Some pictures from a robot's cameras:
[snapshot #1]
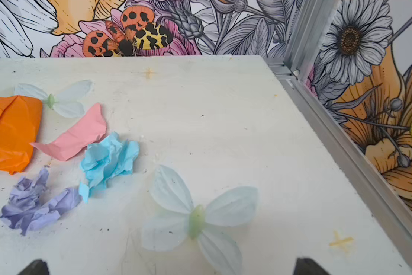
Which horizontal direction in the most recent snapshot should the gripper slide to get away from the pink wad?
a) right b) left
a
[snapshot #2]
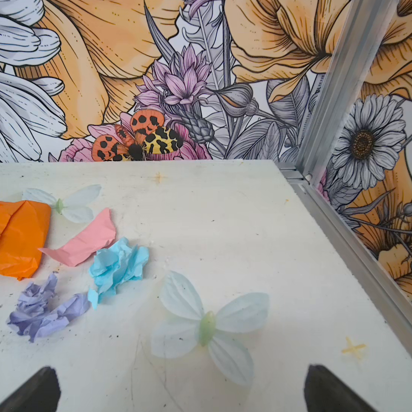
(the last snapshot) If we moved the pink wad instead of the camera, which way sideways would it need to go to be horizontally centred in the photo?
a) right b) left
a
